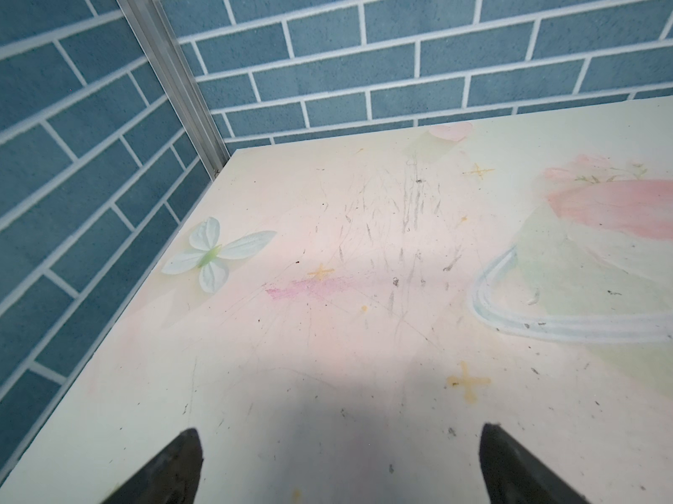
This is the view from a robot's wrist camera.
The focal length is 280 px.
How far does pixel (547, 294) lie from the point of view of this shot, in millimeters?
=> 195 mm
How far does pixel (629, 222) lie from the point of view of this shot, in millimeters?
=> 225 mm
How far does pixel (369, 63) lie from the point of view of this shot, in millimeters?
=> 371 mm
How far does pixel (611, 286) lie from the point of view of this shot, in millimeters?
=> 190 mm
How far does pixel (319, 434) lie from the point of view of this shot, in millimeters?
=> 160 mm
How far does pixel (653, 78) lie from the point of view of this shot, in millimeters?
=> 339 mm
